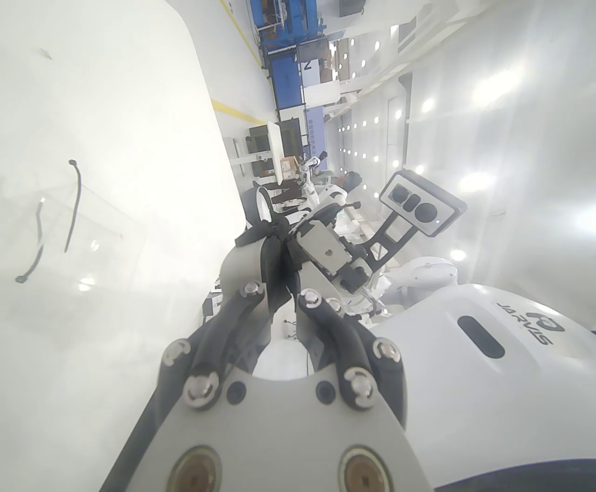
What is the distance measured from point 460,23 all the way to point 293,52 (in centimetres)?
318.8

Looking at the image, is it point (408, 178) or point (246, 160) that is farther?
point (246, 160)

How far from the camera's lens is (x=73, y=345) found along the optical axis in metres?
0.218

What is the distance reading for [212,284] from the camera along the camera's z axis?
1.654 feet

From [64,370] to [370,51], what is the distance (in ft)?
25.608

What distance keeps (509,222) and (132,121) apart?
490.9 cm

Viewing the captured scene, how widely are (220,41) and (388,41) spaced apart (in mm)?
4657

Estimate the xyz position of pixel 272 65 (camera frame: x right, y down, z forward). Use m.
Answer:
(-0.345, -4.271, 4.958)

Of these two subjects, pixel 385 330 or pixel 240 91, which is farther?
pixel 240 91

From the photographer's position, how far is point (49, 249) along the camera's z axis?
0.689 ft

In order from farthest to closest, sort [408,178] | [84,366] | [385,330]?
[385,330], [84,366], [408,178]

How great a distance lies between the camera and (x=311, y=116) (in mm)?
5863

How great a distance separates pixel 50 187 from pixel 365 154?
7.279 meters

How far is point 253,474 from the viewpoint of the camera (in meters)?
0.044

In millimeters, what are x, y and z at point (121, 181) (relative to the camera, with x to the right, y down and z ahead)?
(-240, -91, 302)

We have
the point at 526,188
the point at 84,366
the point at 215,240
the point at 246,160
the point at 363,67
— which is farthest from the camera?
the point at 363,67

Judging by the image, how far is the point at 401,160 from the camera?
214.58 inches

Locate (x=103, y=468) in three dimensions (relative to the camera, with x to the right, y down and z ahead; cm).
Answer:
(-20.3, 24.7, 22.9)

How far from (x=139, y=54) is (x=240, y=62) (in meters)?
3.919

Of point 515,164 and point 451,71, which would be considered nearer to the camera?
point 515,164

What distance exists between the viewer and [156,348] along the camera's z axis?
1.051 feet

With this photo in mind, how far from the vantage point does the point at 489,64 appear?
3348mm

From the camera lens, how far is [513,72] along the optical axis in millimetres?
3073
